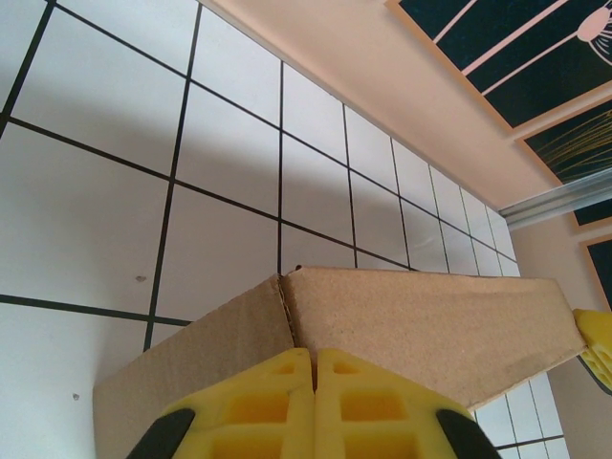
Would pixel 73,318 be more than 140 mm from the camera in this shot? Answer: Yes
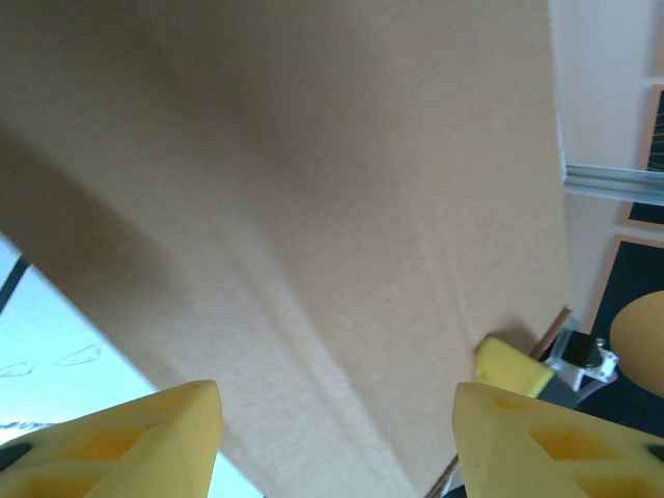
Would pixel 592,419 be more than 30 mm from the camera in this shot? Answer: Yes
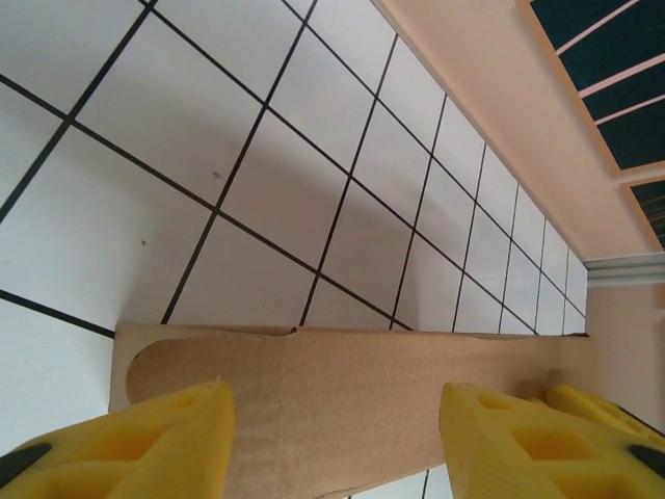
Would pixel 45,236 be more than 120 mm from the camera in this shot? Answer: Yes
